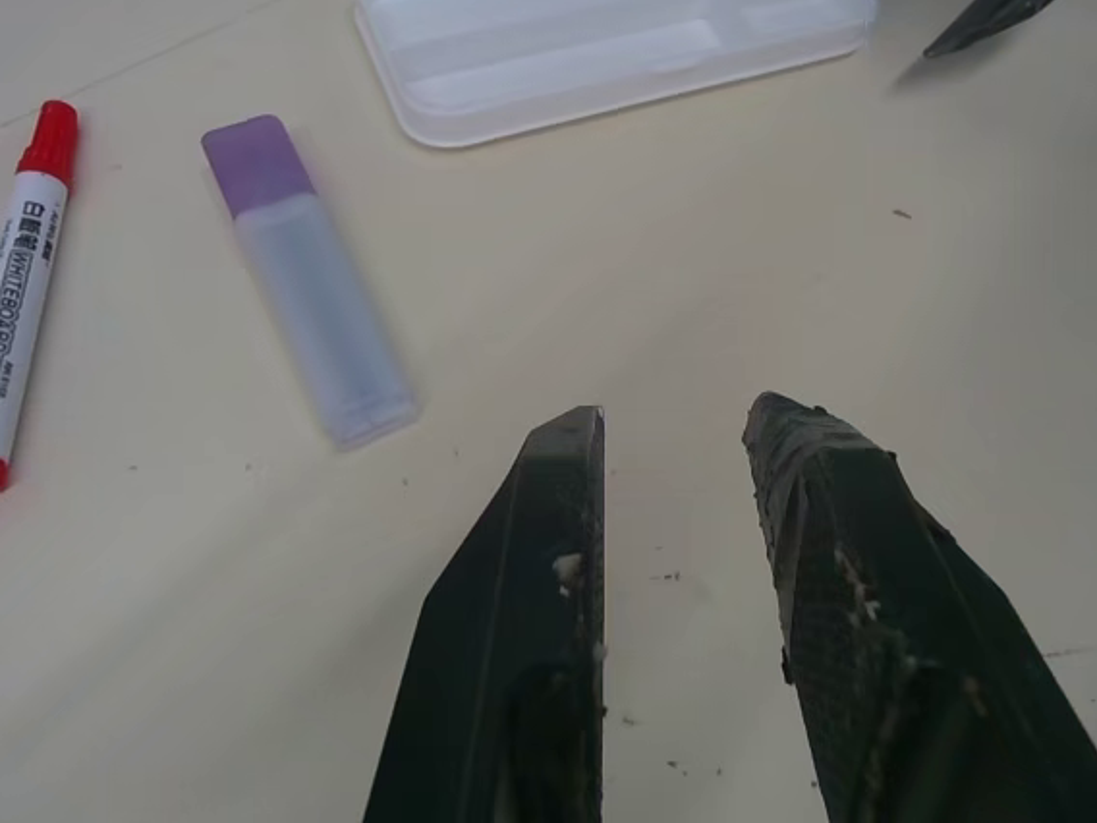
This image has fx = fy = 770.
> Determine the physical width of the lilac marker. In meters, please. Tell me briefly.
The width across the lilac marker works out to 0.025 m.
